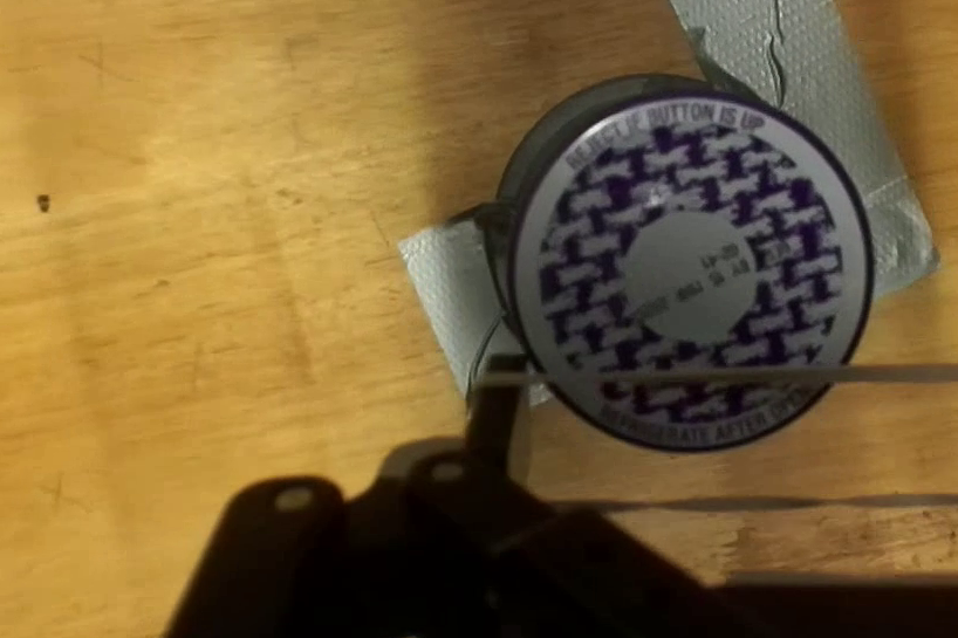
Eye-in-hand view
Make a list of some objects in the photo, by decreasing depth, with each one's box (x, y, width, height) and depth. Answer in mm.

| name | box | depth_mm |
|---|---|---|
| silver duct tape strip | [398, 214, 126, 178] | 288 |
| jar with purple lid | [484, 75, 389, 377] | 150 |

